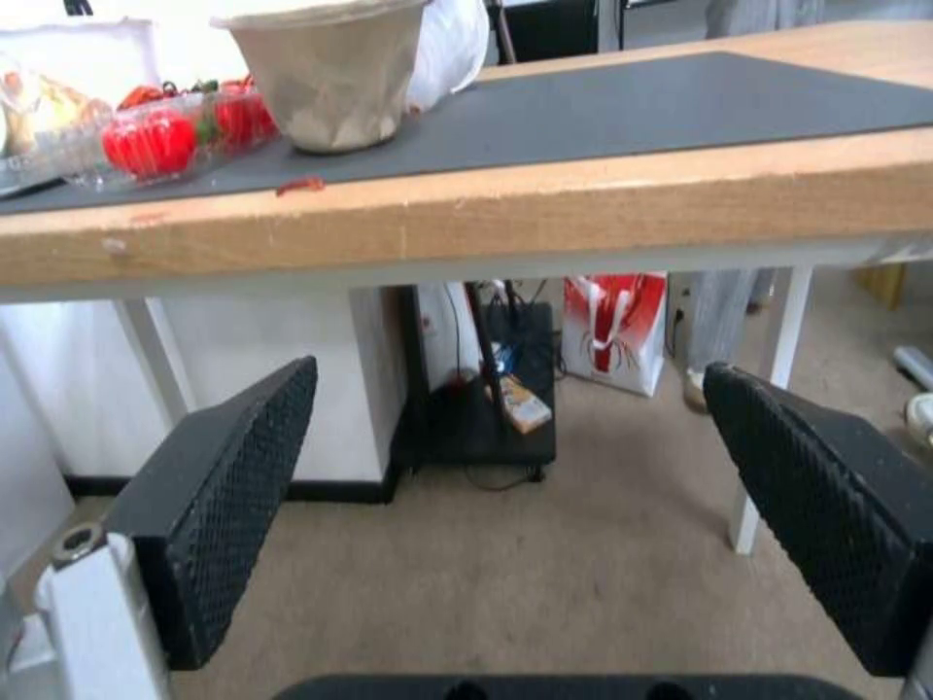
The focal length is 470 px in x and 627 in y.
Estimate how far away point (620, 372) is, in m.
1.360
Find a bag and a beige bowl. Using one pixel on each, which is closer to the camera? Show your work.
Bag: pixel (613, 312), depth ~ 129.9 cm
Beige bowl: pixel (331, 64), depth ~ 24.5 cm
Comparison: 24.5 < 129.9
Closer: beige bowl
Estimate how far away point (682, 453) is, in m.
1.175
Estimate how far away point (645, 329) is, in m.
1.277
